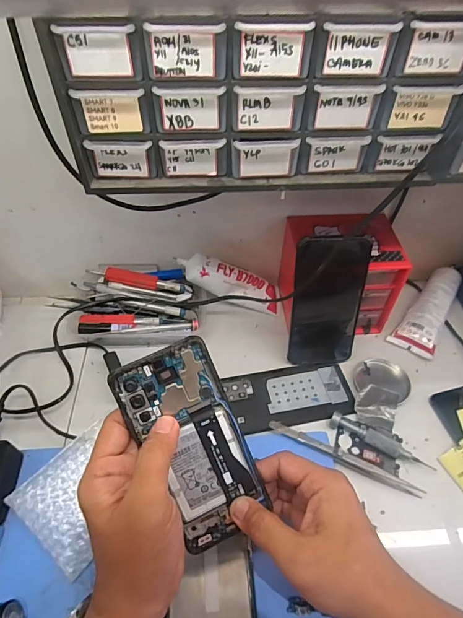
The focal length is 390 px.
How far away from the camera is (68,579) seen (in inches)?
12.81

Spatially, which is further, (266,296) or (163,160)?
(266,296)

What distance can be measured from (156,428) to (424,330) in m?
0.369

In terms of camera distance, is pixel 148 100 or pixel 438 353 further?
pixel 438 353

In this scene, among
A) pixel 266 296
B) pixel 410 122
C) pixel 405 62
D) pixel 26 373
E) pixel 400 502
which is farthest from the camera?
pixel 266 296

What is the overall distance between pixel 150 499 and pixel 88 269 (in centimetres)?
35.9

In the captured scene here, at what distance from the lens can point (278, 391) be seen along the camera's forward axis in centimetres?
45.6

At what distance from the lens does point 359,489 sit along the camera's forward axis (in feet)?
1.260

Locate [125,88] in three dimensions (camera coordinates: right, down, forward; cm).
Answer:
(-7.2, -15.0, 26.5)

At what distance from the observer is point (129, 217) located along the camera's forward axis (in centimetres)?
48.9

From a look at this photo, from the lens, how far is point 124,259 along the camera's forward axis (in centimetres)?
52.2

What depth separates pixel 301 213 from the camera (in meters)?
0.483

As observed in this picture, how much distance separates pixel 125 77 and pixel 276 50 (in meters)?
0.101

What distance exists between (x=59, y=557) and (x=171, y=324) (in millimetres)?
256

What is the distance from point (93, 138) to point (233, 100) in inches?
4.18

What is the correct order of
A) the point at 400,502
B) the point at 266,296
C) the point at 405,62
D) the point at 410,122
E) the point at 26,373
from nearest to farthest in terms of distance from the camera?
the point at 405,62 → the point at 410,122 → the point at 400,502 → the point at 26,373 → the point at 266,296

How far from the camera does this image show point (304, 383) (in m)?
0.464

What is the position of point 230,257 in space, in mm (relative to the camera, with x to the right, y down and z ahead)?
(-1, -70, 527)

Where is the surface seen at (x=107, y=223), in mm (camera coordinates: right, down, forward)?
(-155, -107, 490)

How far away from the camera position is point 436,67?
0.268 metres

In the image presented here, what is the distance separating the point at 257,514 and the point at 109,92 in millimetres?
315

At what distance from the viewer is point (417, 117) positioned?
0.947ft

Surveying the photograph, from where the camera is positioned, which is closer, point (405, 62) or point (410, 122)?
point (405, 62)
